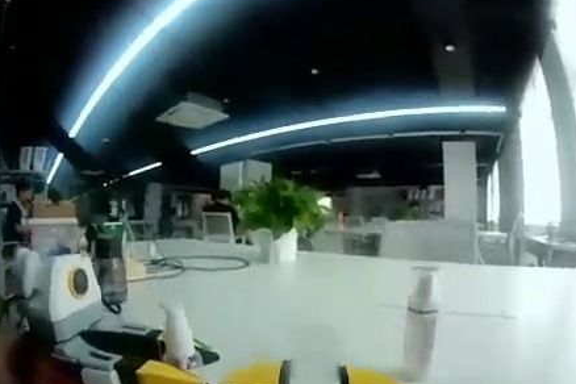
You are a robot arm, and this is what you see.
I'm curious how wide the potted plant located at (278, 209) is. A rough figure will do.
Somewhere near 273mm.

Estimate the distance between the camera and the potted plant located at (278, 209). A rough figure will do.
Maybe 946mm.

